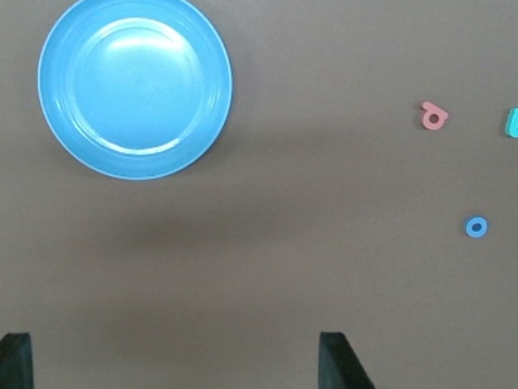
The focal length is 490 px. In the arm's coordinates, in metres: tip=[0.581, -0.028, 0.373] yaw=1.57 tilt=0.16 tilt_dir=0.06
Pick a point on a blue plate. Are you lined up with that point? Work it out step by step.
Blue plate: at (135, 72)
Where the gripper would land: (194, 132)
Offset right in the image ≈ -0.061 m
Offset up in the image ≈ 0.065 m
Image right, in the arm's axes = (cos(yaw), sin(yaw)) = (cos(1.57), sin(1.57)) = (0.001, 1.000)
Image up, in the arm's axes = (-sin(yaw), cos(yaw)) = (-1.000, 0.001)
Move = offset right × image right + offset up × image up = -0.061 × (0.001, 1.000) + 0.065 × (-1.000, 0.001) = (-0.065, -0.061) m
Goal = tip + move = (0.581, -0.028) + (-0.065, -0.061) = (0.516, -0.089) m
Length of the move = √((-0.065)² + (-0.061)²) = 0.089 m
Lined up (within 0.02 m)? 0.089 ≥ 0.02, so no
